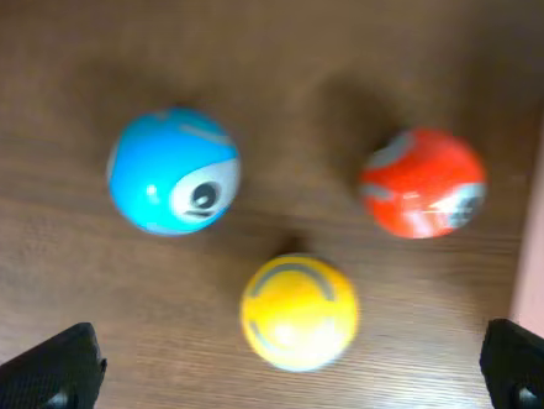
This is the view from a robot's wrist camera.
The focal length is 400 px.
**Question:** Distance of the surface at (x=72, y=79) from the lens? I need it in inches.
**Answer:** 9.0 in

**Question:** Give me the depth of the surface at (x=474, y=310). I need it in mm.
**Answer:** 253 mm

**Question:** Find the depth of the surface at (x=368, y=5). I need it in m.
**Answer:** 0.248 m

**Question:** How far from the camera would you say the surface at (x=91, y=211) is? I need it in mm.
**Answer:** 224 mm

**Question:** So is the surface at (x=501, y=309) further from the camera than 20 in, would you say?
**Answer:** No

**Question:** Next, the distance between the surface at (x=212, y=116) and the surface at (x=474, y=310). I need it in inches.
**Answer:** 8.1 in

